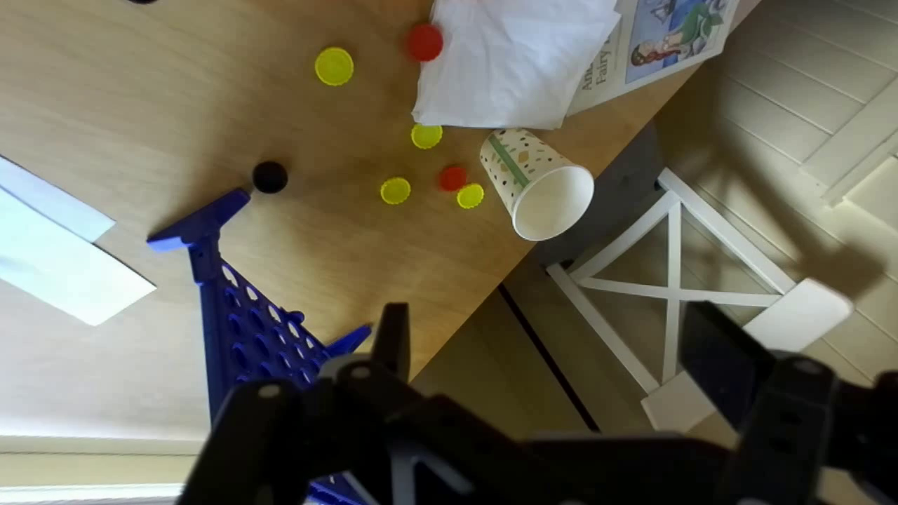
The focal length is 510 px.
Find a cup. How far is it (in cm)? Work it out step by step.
Location: (544, 186)
Edges: (480, 155), (578, 219)
Apparent span = sqrt((578 - 480)^2 + (219 - 155)^2) = 117 px
Real span: about 12.3 cm
Distance = focal length * real span / apparent span = 510 * 12.3 / 117 = 53.6 cm
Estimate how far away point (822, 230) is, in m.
1.089
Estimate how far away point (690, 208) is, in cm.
113.5
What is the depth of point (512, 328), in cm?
129.3
